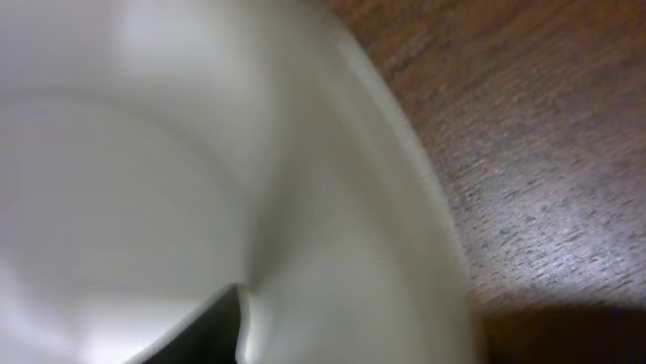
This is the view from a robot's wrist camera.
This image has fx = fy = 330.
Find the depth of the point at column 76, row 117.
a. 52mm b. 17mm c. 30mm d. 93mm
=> d
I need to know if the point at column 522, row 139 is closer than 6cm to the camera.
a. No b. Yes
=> a
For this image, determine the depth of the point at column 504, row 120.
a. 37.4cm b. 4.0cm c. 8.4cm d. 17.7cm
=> c
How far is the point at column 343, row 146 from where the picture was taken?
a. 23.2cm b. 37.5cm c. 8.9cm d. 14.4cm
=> c
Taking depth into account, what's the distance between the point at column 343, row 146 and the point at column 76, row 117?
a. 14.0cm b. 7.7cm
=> b
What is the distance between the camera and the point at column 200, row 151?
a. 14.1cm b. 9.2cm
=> b
